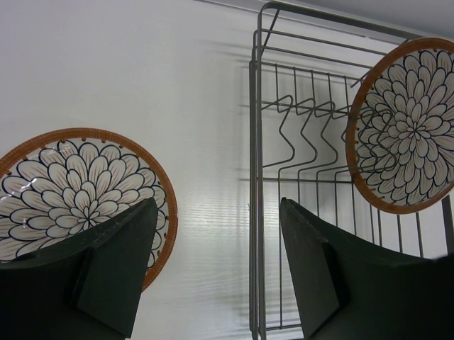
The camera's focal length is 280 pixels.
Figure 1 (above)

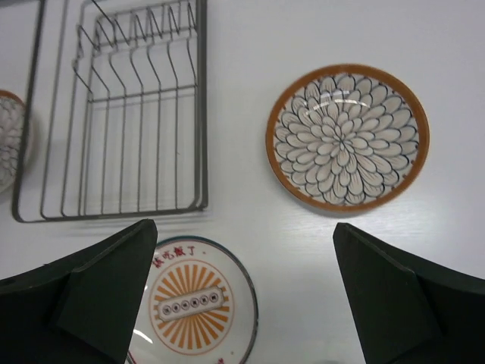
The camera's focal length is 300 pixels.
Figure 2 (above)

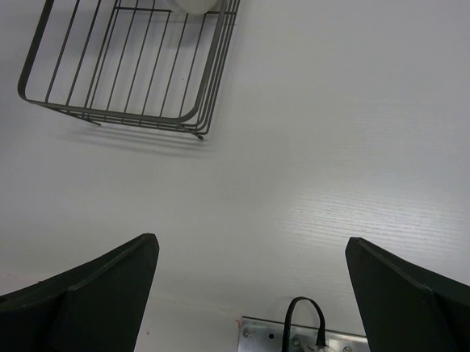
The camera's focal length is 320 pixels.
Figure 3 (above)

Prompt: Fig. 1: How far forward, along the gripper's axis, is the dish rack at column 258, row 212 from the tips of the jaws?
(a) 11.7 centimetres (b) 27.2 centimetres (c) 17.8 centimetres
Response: a

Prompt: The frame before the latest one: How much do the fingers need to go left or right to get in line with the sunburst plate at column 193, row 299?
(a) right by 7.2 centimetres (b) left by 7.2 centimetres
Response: b

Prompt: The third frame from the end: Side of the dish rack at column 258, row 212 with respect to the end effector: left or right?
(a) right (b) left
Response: a

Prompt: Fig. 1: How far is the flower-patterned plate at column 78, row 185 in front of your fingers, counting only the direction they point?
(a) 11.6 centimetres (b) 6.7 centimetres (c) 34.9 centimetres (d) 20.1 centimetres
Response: a

